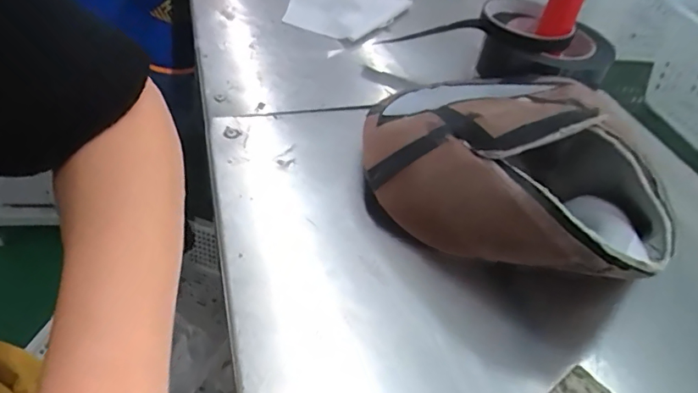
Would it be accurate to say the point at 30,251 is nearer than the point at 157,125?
No

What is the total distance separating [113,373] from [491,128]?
25.4 centimetres

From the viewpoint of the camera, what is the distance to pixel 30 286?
1138mm

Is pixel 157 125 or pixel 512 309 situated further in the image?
pixel 512 309

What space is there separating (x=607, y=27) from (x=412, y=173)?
1.517 feet

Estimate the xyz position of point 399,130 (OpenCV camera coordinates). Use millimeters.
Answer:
(37, -49, 366)

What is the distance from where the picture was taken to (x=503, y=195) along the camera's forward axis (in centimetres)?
29.2

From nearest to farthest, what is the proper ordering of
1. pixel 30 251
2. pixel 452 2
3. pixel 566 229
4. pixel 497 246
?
pixel 566 229
pixel 497 246
pixel 452 2
pixel 30 251

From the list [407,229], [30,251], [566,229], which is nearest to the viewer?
[566,229]

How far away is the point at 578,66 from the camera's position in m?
0.461

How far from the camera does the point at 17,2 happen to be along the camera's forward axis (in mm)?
239

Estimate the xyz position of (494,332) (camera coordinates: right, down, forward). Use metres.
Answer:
(0.094, 0.088, 0.323)

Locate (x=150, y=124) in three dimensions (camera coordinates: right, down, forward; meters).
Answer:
(-0.111, -0.040, 0.277)

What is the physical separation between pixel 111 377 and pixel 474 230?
0.210 metres

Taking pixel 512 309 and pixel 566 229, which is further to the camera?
pixel 512 309

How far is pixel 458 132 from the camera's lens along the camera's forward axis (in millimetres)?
338

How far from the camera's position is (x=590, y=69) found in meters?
0.461

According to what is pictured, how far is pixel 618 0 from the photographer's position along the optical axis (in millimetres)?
586

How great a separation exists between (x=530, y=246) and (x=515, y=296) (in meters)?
0.051

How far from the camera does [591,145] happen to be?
0.335m

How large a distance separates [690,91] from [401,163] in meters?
0.375

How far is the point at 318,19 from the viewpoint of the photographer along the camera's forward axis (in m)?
0.566

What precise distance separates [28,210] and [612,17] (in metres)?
1.195
